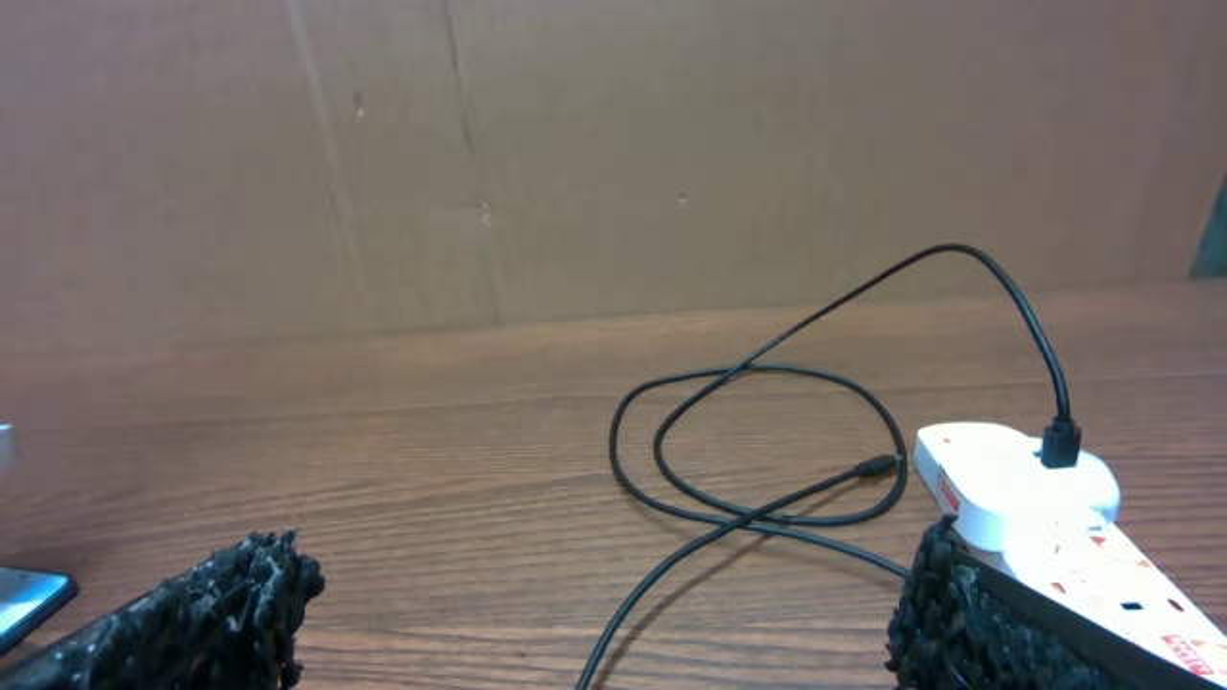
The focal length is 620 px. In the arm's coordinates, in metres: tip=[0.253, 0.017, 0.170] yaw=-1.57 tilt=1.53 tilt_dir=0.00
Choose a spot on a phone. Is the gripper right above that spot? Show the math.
Phone: at (35, 593)
Going straight down, the gripper lands: below the picture
Error right in the picture ≈ -0.347 m
Error up in the picture ≈ 0.179 m
Picture right, in the arm's axes = (cos(yaw), sin(yaw)) = (cos(-1.57), sin(-1.57)) = (0.001, -1.000)
Picture up, in the arm's axes = (-sin(yaw), cos(yaw)) = (1.000, 0.001)
Move = error right * picture right + error up * picture up = -0.347 * (0.001, -1.000) + 0.179 * (1.000, 0.001) = (0.179, 0.347) m
Target = tip + move = (0.253, 0.017) + (0.179, 0.347) = (0.432, 0.364) m
Distance to move = sqrt(0.179^2 + 0.347^2) = 0.390 m
Lined up (within 0.02 m)? 0.390 >= 0.02, so no
